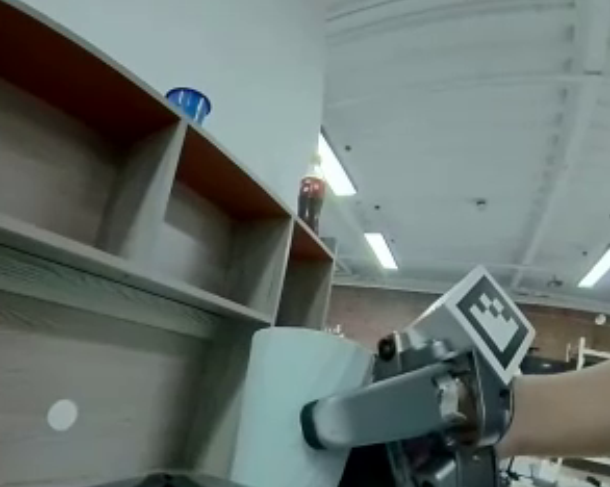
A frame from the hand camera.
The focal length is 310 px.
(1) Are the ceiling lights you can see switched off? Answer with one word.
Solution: No
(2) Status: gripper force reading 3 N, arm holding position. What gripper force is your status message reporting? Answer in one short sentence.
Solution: The reported gripper force is 3 N.
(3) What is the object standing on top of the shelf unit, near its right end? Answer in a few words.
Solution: A bottle of dark liquid
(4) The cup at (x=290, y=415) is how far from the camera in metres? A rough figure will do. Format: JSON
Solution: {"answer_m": 0.15}
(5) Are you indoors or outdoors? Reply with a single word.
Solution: Indoors
